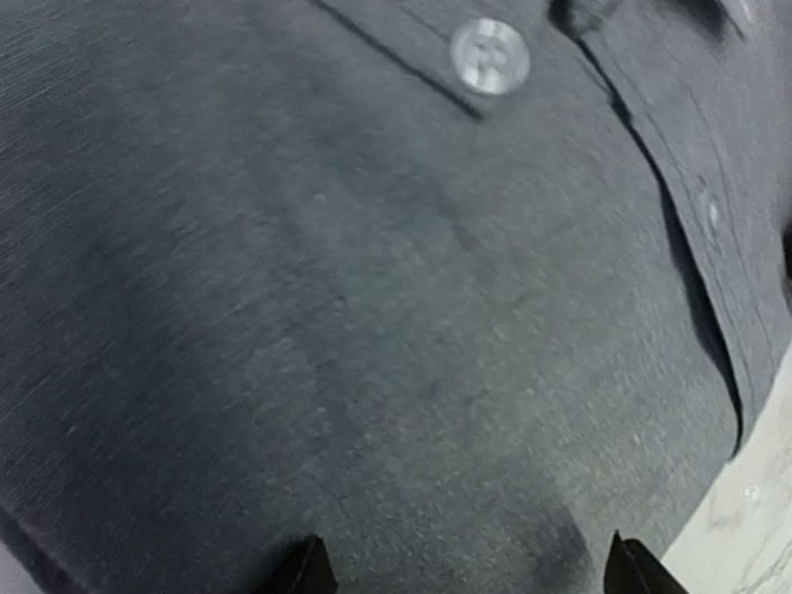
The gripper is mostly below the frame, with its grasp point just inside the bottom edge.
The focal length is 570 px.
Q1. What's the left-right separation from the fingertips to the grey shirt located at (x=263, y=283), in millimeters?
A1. left by 35 millimeters

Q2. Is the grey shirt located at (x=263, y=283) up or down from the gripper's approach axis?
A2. up

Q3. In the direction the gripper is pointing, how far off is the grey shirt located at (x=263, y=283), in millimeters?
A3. 22 millimeters

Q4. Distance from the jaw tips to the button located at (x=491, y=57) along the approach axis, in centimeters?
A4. 6.4 centimeters

